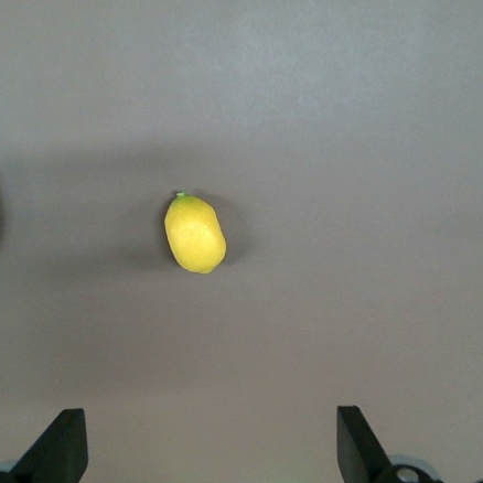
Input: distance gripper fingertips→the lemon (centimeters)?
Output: roughly 29.6 cm
